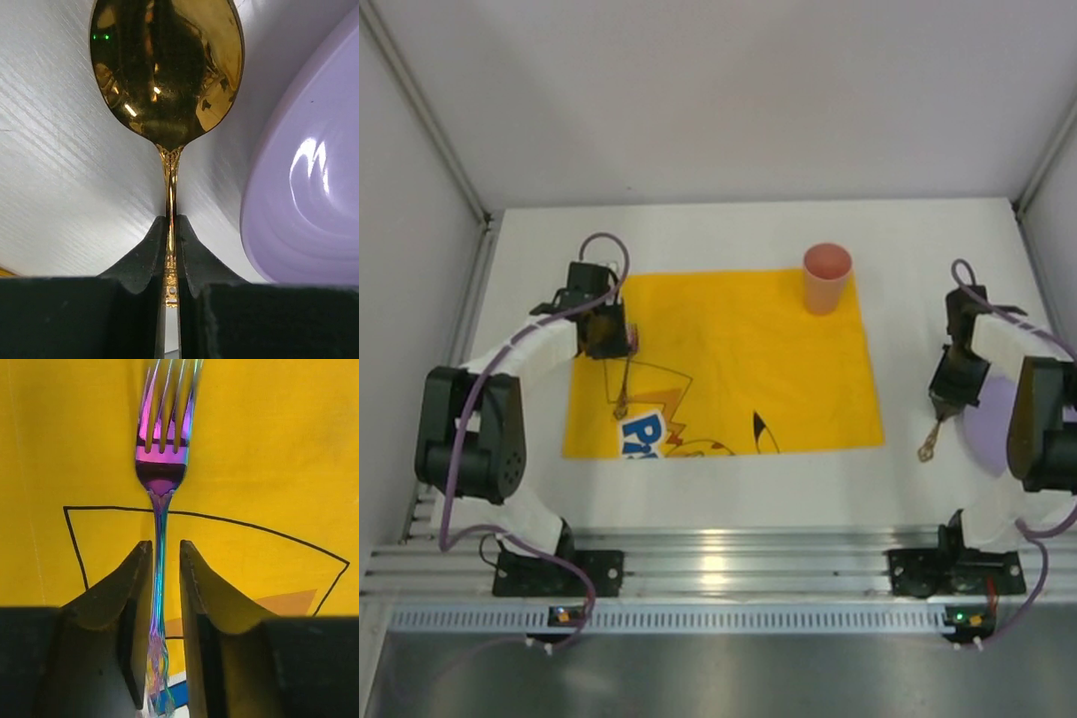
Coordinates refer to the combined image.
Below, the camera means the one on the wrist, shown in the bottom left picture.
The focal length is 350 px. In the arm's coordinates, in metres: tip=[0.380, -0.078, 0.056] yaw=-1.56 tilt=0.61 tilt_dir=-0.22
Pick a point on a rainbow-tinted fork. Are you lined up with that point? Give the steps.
Rainbow-tinted fork: at (162, 456)
Where the gripper would land if lowered straight down: (156, 527)
Offset right in the picture ≈ 0.002 m
Offset up in the picture ≈ 0.036 m
Picture right, in the arm's axes = (cos(yaw), sin(yaw)) = (cos(-1.56), sin(-1.56)) = (0.011, -1.000)
Picture up, in the arm's axes = (-sin(yaw), cos(yaw)) = (1.000, 0.011)
Move = offset right · picture right + offset up · picture up = 0.002 · (0.011, -1.000) + 0.036 · (1.000, 0.011) = (0.036, -0.002) m
New position = tip + move = (0.380, -0.078) + (0.036, -0.002) = (0.416, -0.080) m
Length of the move = √(0.036² + (-0.002)²) = 0.036 m
Lined up (within 0.02 m)? 0.036 ≥ 0.02, so no
